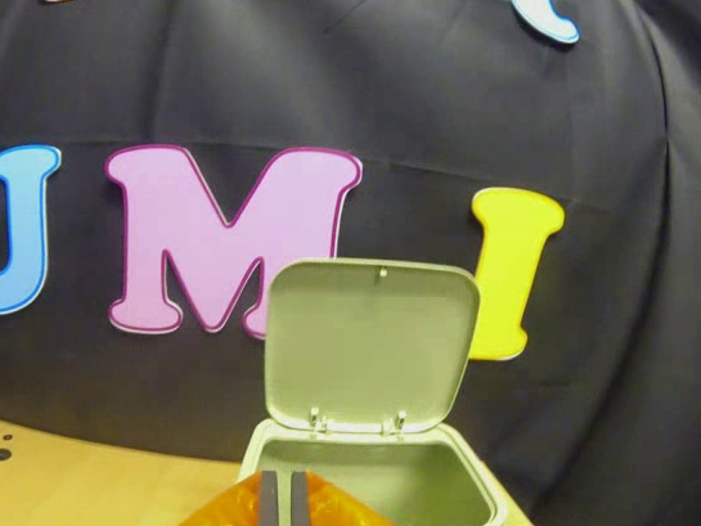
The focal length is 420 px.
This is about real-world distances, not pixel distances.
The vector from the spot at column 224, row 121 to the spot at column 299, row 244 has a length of 8.6 inches.
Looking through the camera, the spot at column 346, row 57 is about 20.4 inches away.
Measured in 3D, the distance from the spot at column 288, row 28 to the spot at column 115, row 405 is 29.5 inches.
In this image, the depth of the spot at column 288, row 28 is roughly 19.7 inches.
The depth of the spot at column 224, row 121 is 20.1 inches.
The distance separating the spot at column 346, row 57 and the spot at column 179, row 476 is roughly 32.2 inches.
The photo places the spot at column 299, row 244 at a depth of 21.7 inches.
